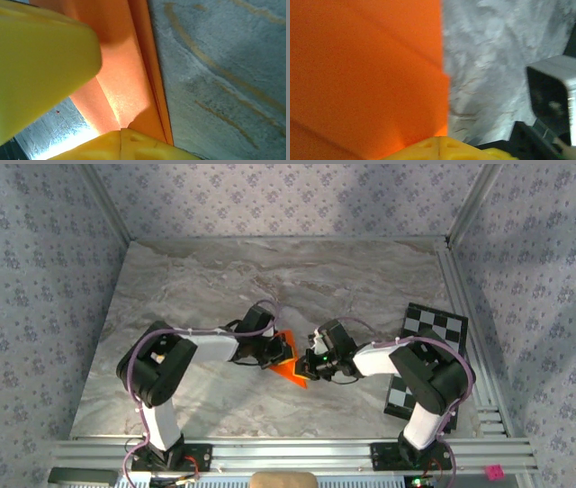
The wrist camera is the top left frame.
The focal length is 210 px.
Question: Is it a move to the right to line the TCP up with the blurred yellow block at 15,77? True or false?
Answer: false

